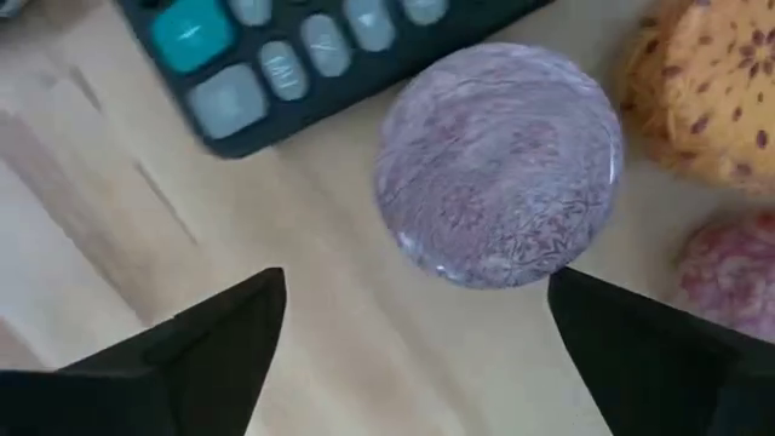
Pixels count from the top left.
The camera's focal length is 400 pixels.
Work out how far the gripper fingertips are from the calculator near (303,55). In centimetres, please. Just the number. 7.2
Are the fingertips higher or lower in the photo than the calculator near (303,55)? lower
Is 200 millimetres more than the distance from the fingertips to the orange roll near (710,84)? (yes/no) yes
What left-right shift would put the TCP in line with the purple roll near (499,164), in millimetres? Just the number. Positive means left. -14
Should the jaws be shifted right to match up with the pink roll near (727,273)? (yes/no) yes
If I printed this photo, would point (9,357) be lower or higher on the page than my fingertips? lower
